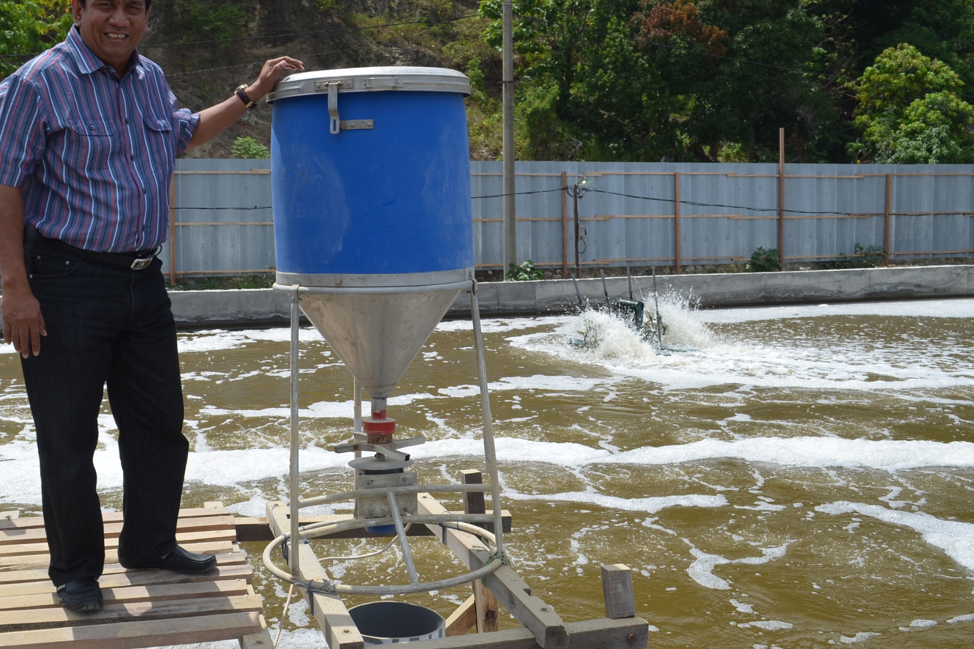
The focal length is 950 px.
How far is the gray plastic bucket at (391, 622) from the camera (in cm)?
326.2
